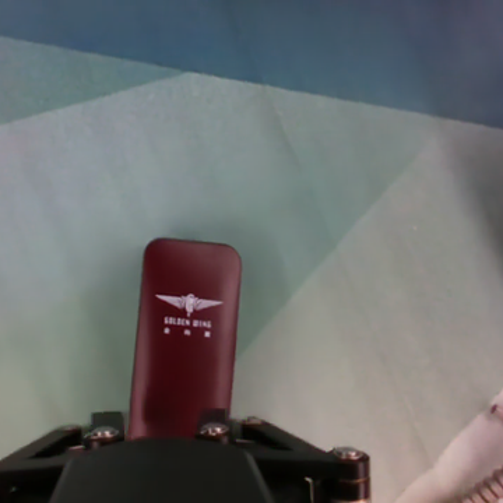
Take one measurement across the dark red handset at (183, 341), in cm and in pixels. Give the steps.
Physical size ≈ 4.7 cm
Edges: (137, 337), (235, 346)
Size in the image = √((235 - 137)² + (346 - 337)²) = 98 px
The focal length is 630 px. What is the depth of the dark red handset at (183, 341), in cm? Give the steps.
Depth = focal length · physical size / size in the image = 630 · 4.7 / 98 = 30.2 cm
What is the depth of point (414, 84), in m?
0.327
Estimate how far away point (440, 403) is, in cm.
34.3
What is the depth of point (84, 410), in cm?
33.2
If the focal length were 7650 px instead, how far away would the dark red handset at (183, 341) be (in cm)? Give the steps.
Depth = focal length · physical size / size in the image = 7650 · 4.7 / 98 = 366.9 cm
